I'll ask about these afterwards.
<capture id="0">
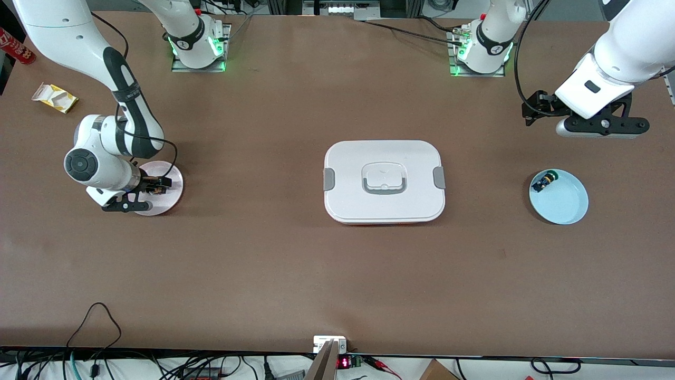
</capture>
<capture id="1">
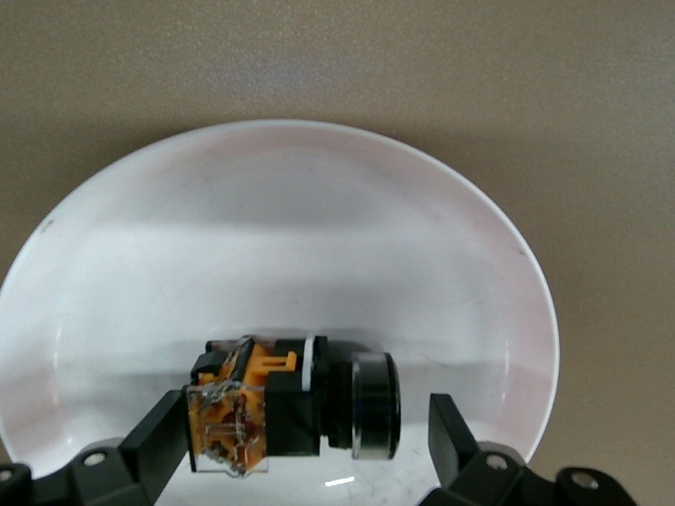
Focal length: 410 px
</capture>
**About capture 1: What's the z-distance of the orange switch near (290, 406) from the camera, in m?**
I'd say 0.123 metres.

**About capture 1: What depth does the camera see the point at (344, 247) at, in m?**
Estimated at 0.139 metres.

